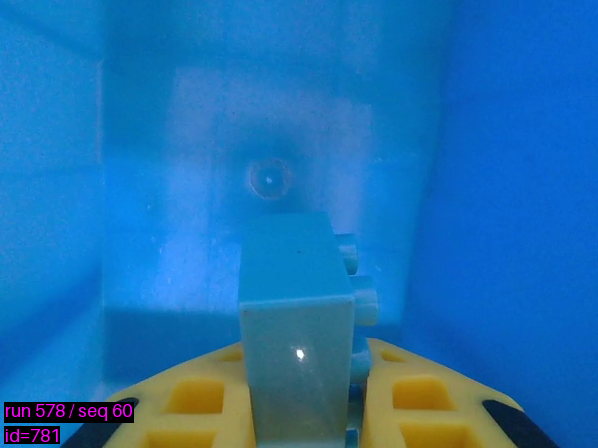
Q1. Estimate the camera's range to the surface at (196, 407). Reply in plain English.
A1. The distance from the camera to the surface at (196, 407) is 6.1 centimeters.

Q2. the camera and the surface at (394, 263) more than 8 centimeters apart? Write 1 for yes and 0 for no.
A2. 1

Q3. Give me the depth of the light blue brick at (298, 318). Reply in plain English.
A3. Seen from the camera, the light blue brick at (298, 318) lies at a depth of 6.0 centimeters.

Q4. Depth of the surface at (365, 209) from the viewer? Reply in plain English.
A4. Relative to the camera, the surface at (365, 209) sits at a depth of 15.0 centimeters.

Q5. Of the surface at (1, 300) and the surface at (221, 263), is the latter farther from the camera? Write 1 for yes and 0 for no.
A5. 1

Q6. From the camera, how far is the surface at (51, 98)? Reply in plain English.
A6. The surface at (51, 98) sits 10.3 centimeters from the camera.

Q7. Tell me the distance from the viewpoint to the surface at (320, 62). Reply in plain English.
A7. In this image, the depth of the surface at (320, 62) is roughly 13.6 centimeters.

